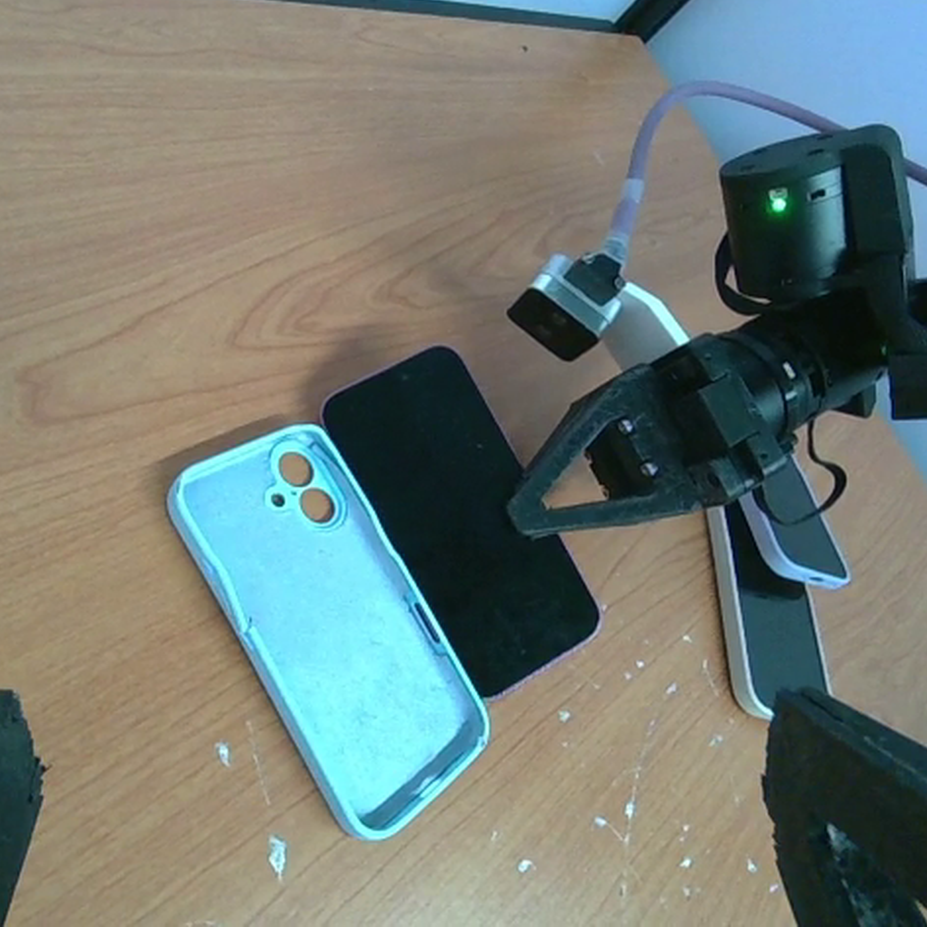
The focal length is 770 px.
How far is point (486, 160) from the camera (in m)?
0.499
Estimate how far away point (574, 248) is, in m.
0.516
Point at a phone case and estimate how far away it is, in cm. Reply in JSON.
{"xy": [378, 702], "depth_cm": 29.6}
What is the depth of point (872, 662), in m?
0.516
